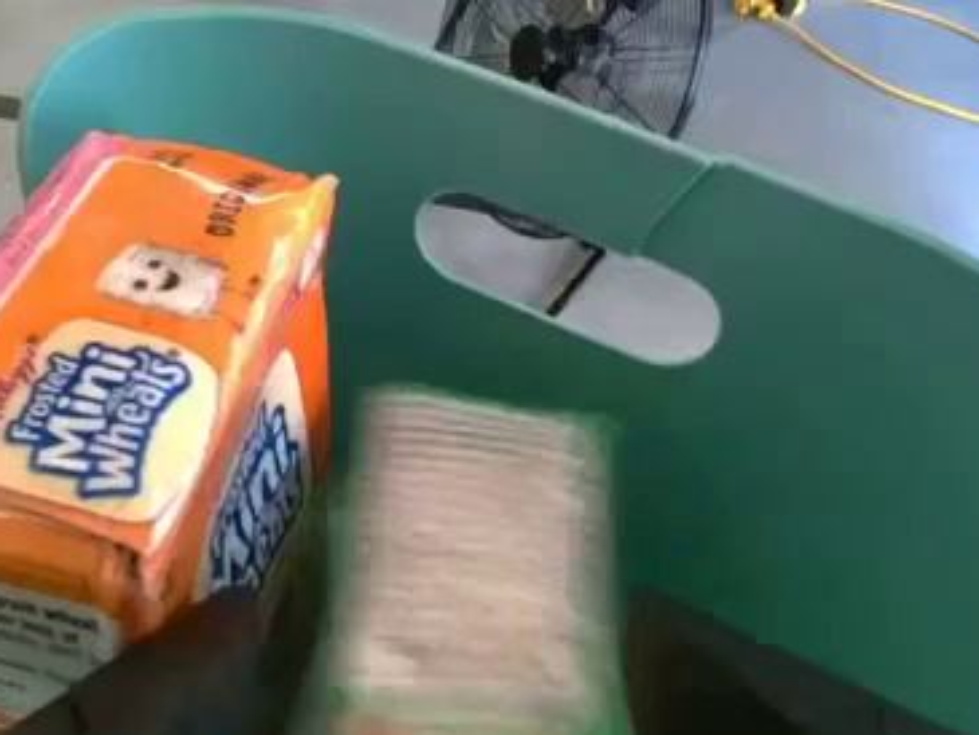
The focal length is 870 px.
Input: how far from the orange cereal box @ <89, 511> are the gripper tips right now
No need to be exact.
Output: About 5 centimeters.
